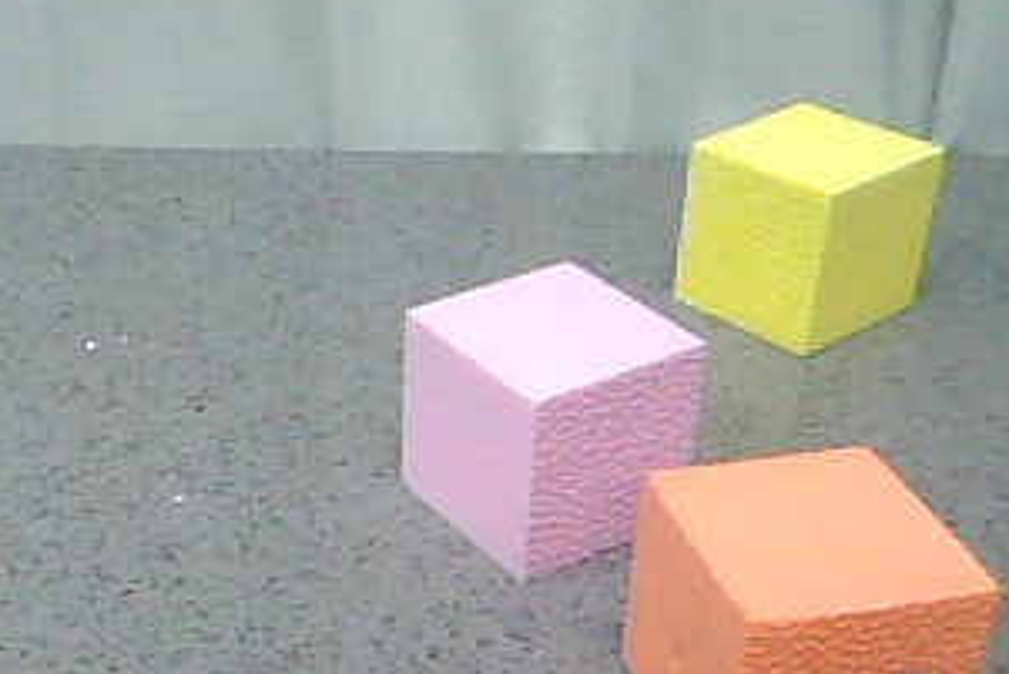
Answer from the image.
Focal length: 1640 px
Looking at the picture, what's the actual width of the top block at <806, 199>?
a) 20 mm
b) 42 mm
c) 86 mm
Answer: c
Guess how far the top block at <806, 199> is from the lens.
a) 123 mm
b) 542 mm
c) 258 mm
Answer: b
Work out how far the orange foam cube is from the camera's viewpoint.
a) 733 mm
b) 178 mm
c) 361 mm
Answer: c
